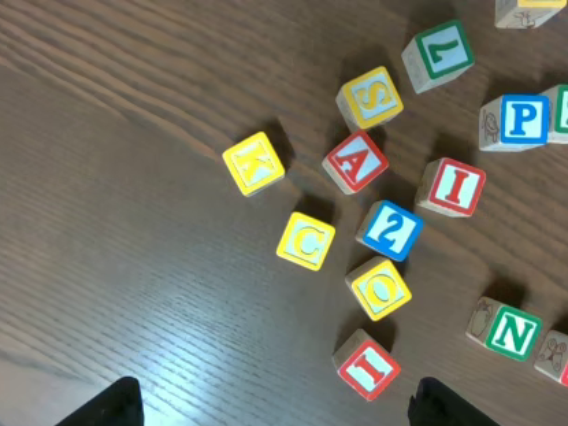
Report the depth value at the blue-lettered cube located at (393, 226). (in cm)
Answer:
27.7
Does the blue-lettered cube located at (393, 226) lie left or right of the jaws?
Answer:
right
Should the hand be moved left or right to match up with the yellow block located at (252, 162)?
Answer:
left
Forward gap along the gripper's pointing direction between gripper tips and the yellow block located at (252, 162)? (in cm)
Answer:
20.0
